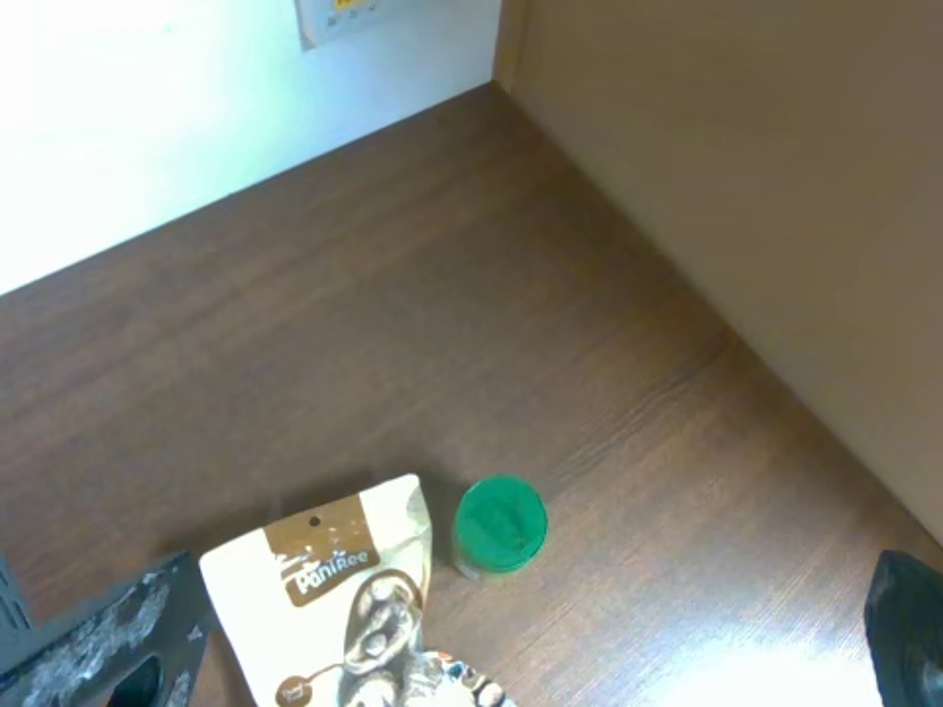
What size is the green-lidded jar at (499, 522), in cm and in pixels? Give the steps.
Actual span: about 6.7 cm
Opposite edges: (499, 476), (499, 574)
Span in the image = 574 - 476 = 98 px
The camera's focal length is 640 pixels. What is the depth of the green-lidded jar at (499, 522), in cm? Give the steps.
Depth = focal length * actual span / span in the image = 640 * 6.7 / 98 = 43.8 cm
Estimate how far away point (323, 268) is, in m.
0.605
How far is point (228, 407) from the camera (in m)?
0.530
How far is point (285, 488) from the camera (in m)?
0.510
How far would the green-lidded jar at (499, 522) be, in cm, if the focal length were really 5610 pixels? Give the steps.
Depth = focal length * actual span / span in the image = 5610 * 6.7 / 98 = 383.5 cm
